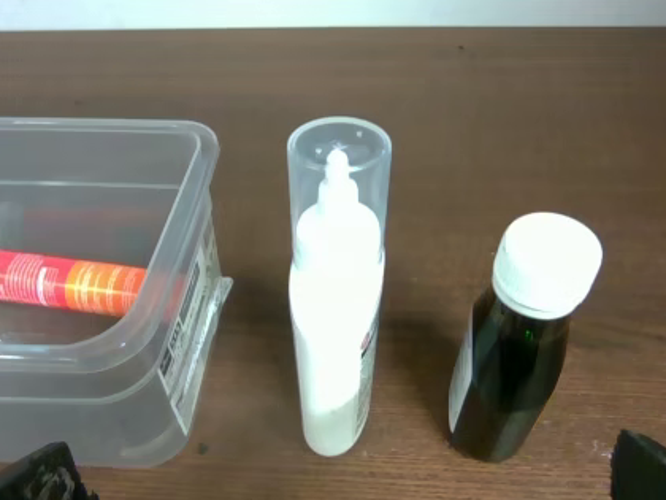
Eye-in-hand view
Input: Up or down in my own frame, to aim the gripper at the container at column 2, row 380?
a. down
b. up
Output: a. down
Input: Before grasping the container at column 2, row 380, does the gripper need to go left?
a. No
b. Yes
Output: b. Yes
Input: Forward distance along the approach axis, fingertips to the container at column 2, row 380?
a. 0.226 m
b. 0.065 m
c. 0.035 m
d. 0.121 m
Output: b. 0.065 m
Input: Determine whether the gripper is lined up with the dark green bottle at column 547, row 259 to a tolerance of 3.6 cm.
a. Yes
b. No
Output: b. No
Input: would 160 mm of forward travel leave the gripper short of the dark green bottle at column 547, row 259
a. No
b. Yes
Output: a. No
